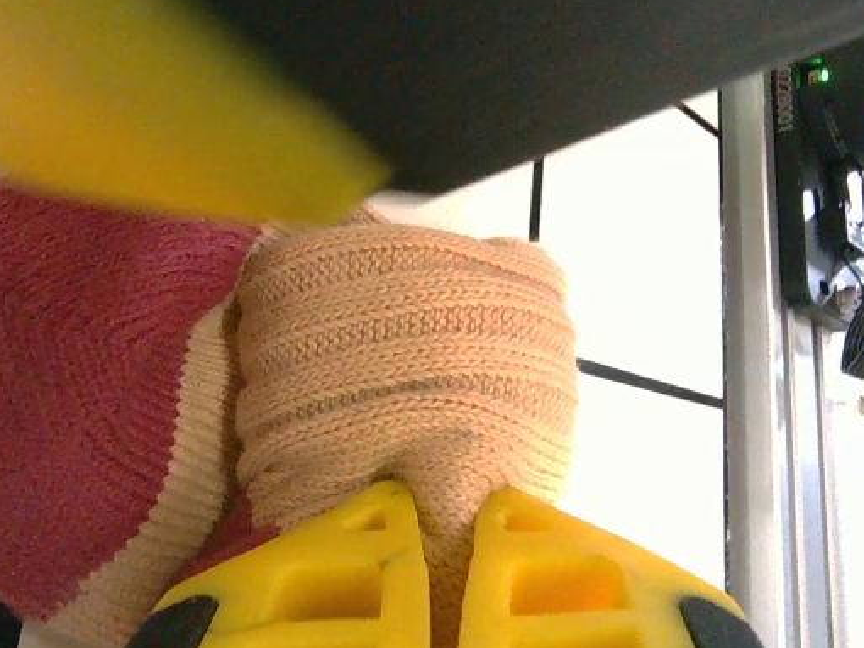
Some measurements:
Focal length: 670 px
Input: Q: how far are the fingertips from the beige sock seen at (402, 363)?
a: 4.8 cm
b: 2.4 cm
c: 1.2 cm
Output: b
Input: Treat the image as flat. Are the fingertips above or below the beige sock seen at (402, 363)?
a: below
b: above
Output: a
